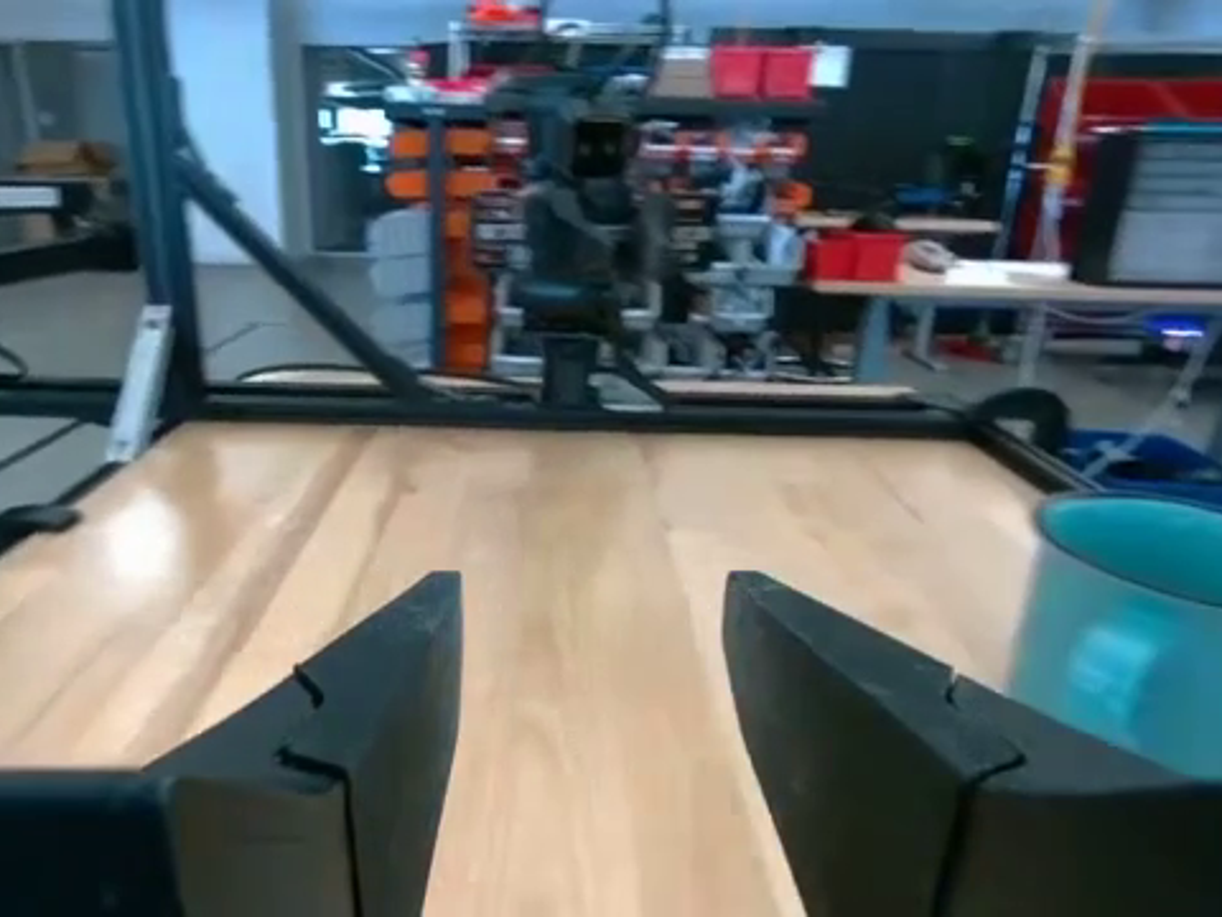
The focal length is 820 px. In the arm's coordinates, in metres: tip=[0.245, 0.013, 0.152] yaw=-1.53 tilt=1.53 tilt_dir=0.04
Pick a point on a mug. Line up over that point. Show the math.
Mug: pixel (1159, 561)
Spot straight below the gripper: below the image
Gap right in the image ~ 0.224 m
Gap up in the image ~ 0.163 m
Image right, in the arm's axes = (cos(yaw), sin(yaw)) = (cos(-1.53), sin(-1.53)) = (0.041, -0.999)
Image up, in the arm's axes = (-sin(yaw), cos(yaw)) = (0.999, 0.041)
Move = gap right * image right + gap up * image up = 0.224 * (0.041, -0.999) + 0.163 * (0.999, 0.041) = (0.172, -0.217) m
New position = tip + move = (0.245, 0.013) + (0.172, -0.217) = (0.417, -0.204) m
Distance to move = sqrt(0.172**2 + (-0.217)**2) = 0.277 m
Lined up already (within 0.02 m)? 0.277 >= 0.02, so no
